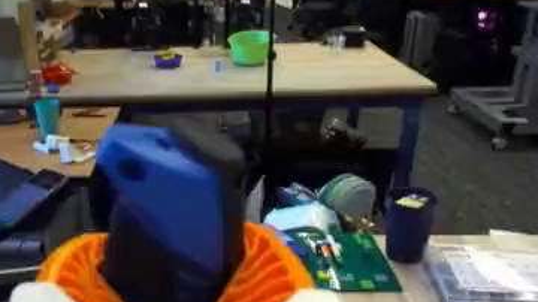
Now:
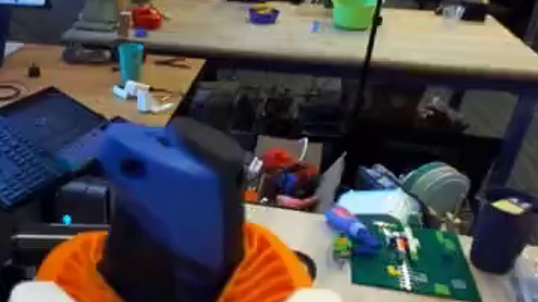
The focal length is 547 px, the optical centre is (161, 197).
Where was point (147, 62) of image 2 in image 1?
[64, 115]
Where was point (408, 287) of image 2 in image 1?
[338, 287]
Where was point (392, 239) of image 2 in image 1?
[317, 247]
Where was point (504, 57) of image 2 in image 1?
[386, 76]
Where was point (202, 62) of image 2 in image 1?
[117, 109]
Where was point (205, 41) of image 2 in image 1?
[116, 89]
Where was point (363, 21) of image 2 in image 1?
[260, 57]
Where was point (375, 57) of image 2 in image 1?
[276, 87]
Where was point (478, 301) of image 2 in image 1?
[399, 289]
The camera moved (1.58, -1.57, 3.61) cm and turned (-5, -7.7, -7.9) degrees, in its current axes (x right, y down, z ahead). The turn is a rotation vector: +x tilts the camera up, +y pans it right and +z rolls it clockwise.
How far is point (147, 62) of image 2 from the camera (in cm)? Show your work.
Match in image 1: (64, 115)
Lens distortion: small
With the camera's turn undone = (64, 115) rotated by (5, 7.7, 7.9) degrees = (153, 59)
Parallax in x = 153 - 147 = 6 px, too small to triangulate
Estimated depth ~ 193.8 cm
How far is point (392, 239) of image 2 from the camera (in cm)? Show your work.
Match in image 1: (317, 247)
Lens distortion: small
With the camera's turn undone = (317, 247) rotated by (5, 7.7, 7.9) degrees = (393, 227)
Parallax in y = 227 - 239 = -12 px
Pixels from centre = 227 - 197 = 30 px
Depth = (focal length * move down - pixels from centre * move ahead) / parallax = (547 * (-1.57) - 30 * 3.61) / (-12) = (-858.79 - 108.3) / (-12) = -967.09 / (-12) = 80.6 cm
